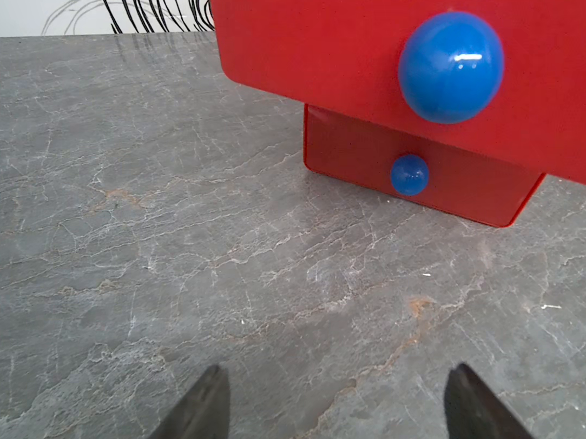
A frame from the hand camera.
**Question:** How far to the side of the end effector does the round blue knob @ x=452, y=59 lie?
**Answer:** It's 3.2 cm right.

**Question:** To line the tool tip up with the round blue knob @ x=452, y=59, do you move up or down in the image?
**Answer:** Shift up, then it points at the round blue knob @ x=452, y=59.

